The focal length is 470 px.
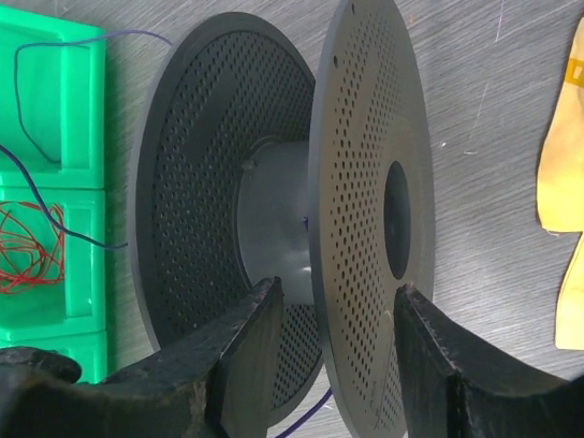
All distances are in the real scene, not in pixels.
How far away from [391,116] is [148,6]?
0.874ft

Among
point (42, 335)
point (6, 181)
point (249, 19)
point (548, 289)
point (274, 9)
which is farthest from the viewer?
point (42, 335)

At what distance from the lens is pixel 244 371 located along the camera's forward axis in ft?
0.302

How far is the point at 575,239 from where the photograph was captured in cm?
26.6

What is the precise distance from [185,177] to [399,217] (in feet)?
0.322

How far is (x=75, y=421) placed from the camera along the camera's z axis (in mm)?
42

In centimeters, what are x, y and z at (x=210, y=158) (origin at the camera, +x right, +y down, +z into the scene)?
(-3.1, -2.4, 19.0)

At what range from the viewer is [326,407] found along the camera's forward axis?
14.10 inches

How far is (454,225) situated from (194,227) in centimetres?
18.6

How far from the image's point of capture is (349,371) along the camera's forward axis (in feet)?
0.455

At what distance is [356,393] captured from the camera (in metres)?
0.145

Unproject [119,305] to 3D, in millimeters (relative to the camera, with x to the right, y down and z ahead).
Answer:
(-154, 79, 435)

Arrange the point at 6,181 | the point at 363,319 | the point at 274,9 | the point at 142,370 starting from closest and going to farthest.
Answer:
the point at 142,370, the point at 363,319, the point at 274,9, the point at 6,181

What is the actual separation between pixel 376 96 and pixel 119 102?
0.291 meters

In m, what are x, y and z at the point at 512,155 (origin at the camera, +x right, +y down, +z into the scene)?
(0.137, -0.040, 0.276)

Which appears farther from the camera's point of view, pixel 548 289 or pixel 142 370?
pixel 548 289

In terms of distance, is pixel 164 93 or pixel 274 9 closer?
pixel 164 93

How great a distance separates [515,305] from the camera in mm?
286

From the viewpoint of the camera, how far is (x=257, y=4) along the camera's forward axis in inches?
13.26

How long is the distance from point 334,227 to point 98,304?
32.9 cm

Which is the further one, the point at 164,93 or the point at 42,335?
the point at 42,335

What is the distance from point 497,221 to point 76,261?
32.2cm

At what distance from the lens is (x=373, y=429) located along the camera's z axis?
0.519 ft
